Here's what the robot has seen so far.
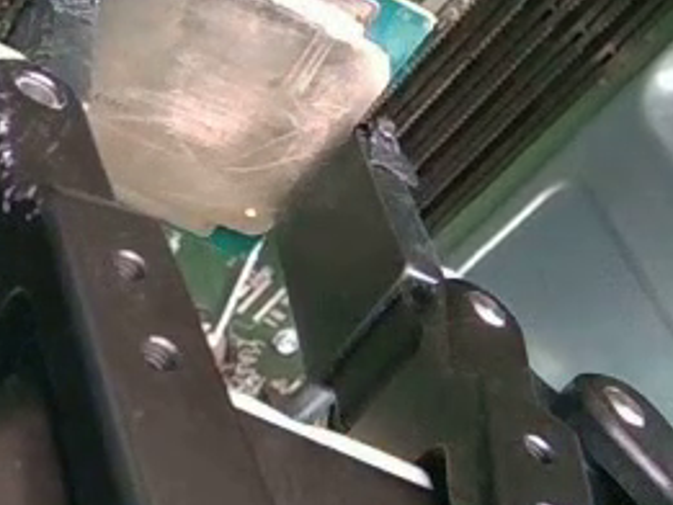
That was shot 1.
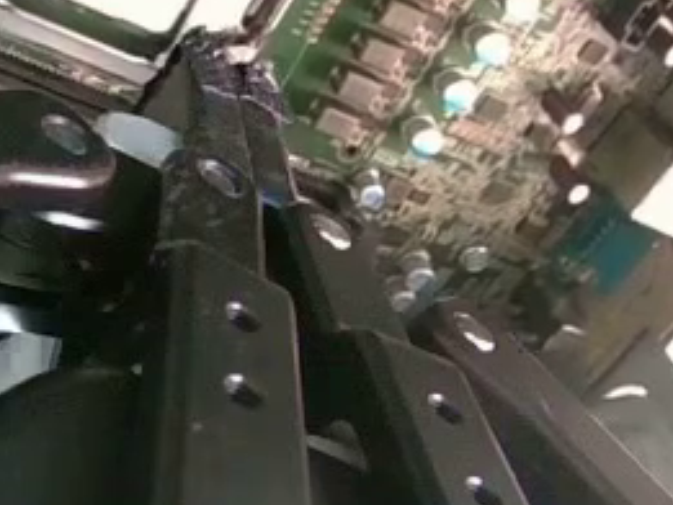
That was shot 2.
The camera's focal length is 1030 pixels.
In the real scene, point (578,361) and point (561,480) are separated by 0.19 m, point to point.
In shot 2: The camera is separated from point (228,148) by 0.13 m.
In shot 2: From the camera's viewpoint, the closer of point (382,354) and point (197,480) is point (197,480).
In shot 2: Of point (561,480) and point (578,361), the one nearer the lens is point (561,480).
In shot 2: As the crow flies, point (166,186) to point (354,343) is 0.03 m.
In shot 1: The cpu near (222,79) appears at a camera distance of 0.14 m.
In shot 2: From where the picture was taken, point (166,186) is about 0.12 m away.
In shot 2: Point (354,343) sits 0.10 m from the camera.
